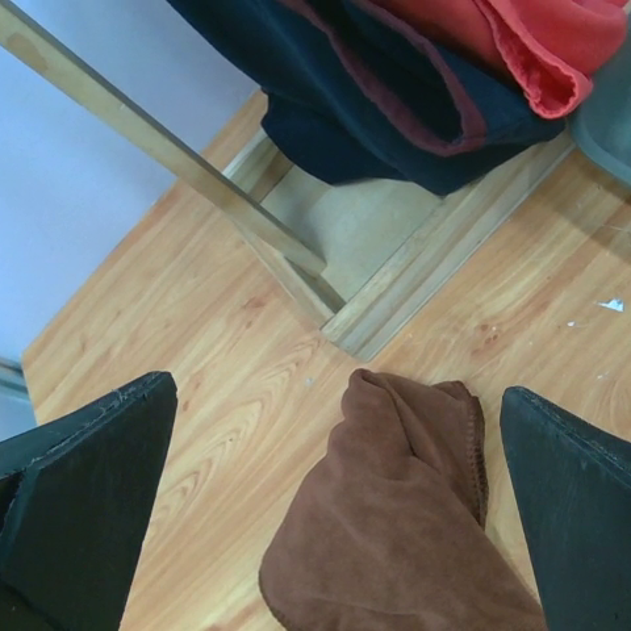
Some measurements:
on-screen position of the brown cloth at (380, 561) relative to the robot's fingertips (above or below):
below
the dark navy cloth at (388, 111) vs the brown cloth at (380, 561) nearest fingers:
the dark navy cloth
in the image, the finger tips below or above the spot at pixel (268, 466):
above
